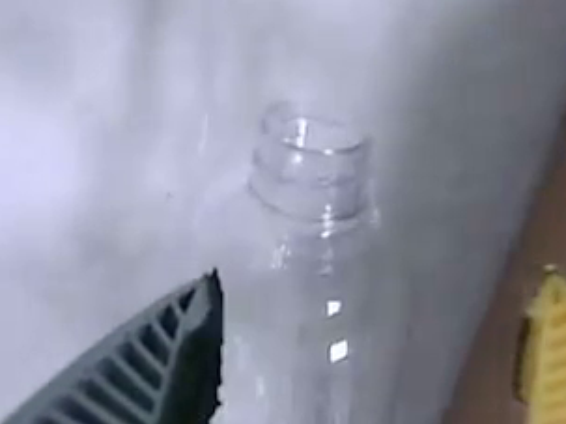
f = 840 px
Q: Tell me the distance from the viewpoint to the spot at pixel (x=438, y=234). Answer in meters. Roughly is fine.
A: 0.17 m
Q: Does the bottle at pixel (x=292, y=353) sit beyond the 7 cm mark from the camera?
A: yes
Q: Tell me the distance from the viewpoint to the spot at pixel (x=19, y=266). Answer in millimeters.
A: 169 mm
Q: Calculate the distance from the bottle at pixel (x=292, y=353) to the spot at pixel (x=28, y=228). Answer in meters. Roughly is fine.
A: 0.06 m
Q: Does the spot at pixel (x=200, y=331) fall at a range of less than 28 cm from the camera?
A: yes
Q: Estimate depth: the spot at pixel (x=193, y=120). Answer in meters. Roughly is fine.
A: 0.15 m
